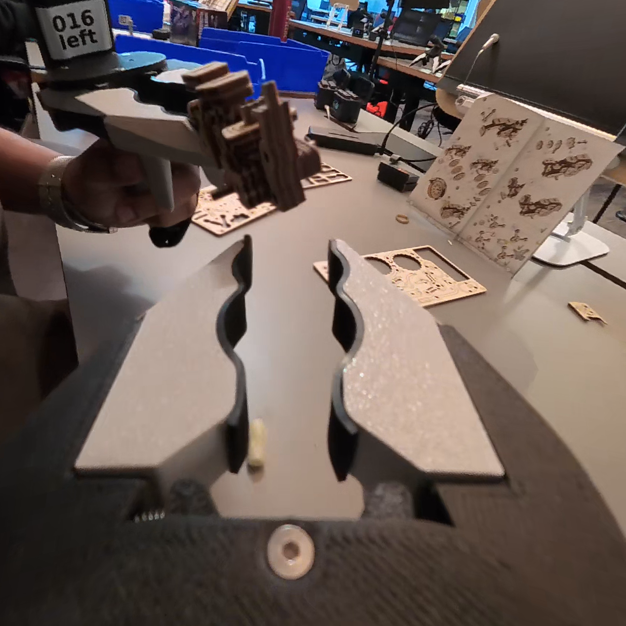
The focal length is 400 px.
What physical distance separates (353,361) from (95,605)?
0.180 feet

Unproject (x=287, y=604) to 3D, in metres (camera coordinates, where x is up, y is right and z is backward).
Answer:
(-0.033, -0.003, -0.049)

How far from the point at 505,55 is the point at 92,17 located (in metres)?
0.498

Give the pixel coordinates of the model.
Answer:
(255, 151)

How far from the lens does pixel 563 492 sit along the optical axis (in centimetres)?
6.5

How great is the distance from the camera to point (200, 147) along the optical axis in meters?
0.163

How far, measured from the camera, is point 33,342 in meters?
0.252

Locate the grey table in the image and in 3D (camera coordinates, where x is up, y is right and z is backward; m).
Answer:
(280, 316), at (0.000, -0.028, -0.334)

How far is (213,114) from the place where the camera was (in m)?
0.128

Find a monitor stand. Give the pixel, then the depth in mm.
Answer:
(568, 244), 564 mm

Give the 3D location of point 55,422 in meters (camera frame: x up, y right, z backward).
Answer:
(-0.019, -0.046, -0.070)

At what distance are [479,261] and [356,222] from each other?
153 millimetres

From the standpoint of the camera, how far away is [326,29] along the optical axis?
2584 millimetres

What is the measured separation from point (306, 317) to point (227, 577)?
29.2 centimetres

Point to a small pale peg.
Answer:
(256, 450)

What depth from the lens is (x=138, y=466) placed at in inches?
2.54

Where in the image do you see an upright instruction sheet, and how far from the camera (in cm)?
[512, 178], 46.7 cm

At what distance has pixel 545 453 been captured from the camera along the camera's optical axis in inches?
2.78

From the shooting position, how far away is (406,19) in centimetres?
295.8
